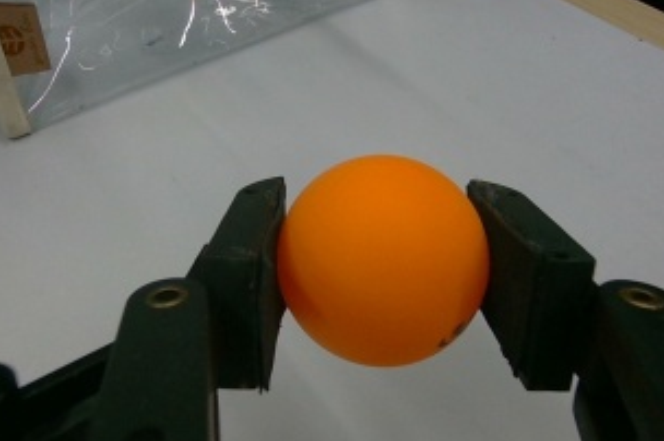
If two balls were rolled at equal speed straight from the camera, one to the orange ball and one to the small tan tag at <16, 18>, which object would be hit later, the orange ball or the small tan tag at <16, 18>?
The small tan tag

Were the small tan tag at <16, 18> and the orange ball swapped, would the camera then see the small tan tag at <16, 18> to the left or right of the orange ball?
Right

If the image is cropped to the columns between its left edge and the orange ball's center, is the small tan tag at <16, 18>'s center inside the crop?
Yes

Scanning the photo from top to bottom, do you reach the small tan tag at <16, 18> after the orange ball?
No

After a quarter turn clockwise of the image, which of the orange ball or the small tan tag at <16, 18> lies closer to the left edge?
The orange ball

